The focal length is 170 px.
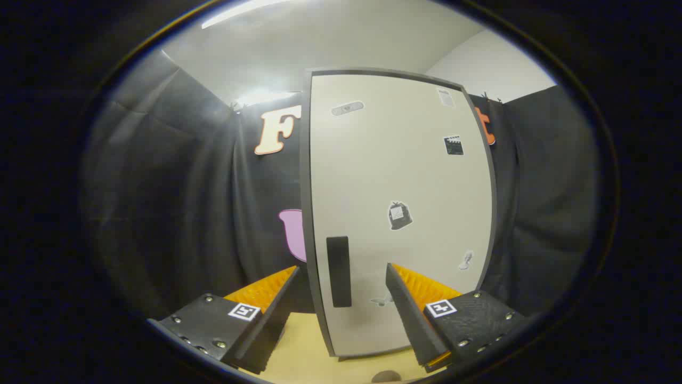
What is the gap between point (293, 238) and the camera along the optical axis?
707mm

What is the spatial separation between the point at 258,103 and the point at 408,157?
104.7 cm

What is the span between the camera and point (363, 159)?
249 millimetres

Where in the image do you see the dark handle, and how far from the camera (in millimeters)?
(338, 271), 242 millimeters

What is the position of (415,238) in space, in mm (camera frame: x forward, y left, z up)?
(249, -109, -69)

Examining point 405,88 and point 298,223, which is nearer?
point 405,88

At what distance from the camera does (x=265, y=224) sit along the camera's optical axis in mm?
715

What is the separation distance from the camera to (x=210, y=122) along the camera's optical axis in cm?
60.3

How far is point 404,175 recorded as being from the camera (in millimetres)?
251

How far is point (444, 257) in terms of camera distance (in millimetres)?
250

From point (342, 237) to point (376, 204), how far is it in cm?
7.3

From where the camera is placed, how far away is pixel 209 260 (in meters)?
0.56

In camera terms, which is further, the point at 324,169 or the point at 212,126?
the point at 212,126

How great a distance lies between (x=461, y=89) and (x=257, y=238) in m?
0.96

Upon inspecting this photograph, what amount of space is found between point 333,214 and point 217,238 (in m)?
0.70

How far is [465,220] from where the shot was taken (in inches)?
9.97

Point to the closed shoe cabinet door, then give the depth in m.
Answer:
(405, 186), 0.250 m

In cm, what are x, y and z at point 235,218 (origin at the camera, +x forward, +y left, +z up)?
(70.0, 51.3, -10.7)
